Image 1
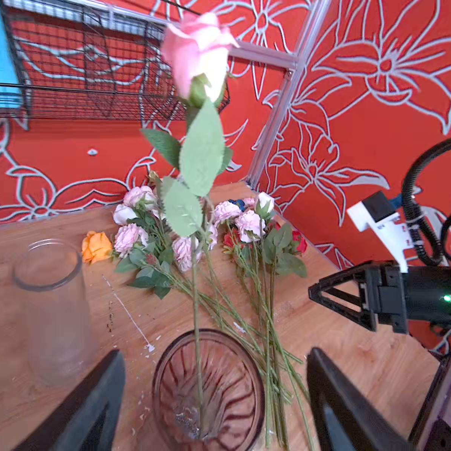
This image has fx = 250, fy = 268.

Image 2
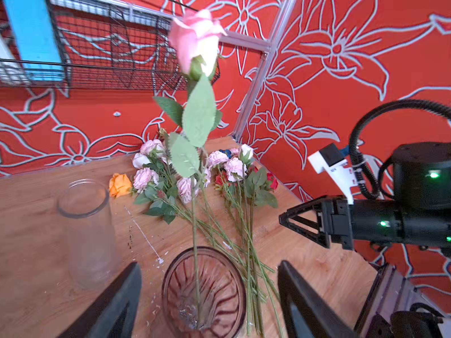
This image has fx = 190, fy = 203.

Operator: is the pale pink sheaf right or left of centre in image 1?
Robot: Left
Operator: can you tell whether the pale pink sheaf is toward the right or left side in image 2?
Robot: Left
